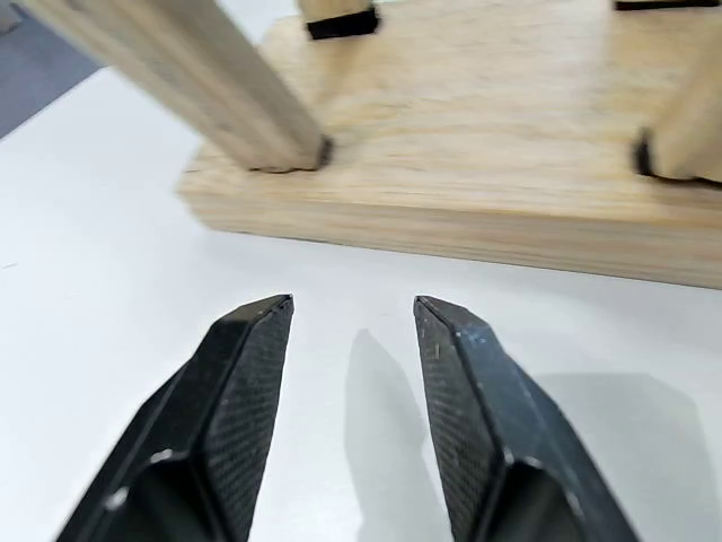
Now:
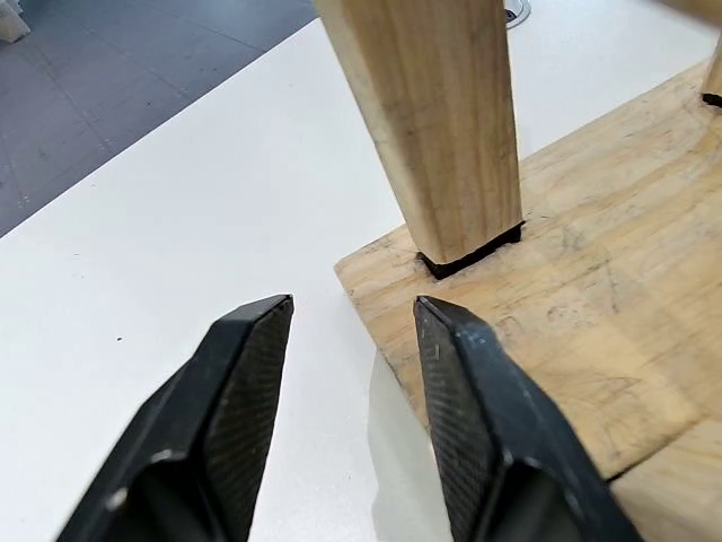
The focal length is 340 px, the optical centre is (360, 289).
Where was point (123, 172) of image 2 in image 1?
[57, 127]
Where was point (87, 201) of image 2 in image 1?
[23, 155]
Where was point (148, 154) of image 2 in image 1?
[81, 110]
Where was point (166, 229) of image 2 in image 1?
[79, 174]
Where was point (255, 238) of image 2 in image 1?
[150, 177]
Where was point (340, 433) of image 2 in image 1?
[180, 337]
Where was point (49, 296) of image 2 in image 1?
out of view
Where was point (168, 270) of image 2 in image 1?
[73, 208]
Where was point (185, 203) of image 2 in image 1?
[100, 150]
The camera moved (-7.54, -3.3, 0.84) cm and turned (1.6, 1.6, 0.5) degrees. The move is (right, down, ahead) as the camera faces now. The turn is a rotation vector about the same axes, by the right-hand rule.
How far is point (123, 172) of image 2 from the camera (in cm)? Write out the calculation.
In image 1: (57, 127)
Lens distortion: small
Corrected for the turn = (57, 127) rotated by (-1.6, -1.6, -0.5) degrees = (42, 137)
Shift in x = 42 - 123 = -81 px
Pixels from centre = 42 - 360 = -318 px
Depth = (focal length × move right - pixels from centre × move ahead) / shift = (340 × (-7.54) - (-318) × 0.84) / (-81) = (-2563.6 - (-267.12)) / (-81) = -2296.48 / (-81) = 28.4 cm
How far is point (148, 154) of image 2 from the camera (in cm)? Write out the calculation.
In image 1: (81, 110)
Lens distortion: small
Corrected for the turn = (81, 110) rotated by (-1.6, -1.6, -0.5) degrees = (67, 120)
Shift in x = 67 - 148 = -81 px
Pixels from centre = 67 - 360 = -293 px
Depth = (focal length × move right - pixels from centre × move ahead) / shift = (340 × (-7.54) - (-293) × 0.84) / (-81) = (-2563.6 - (-246.12)) / (-81) = -2317.48 / (-81) = 28.6 cm
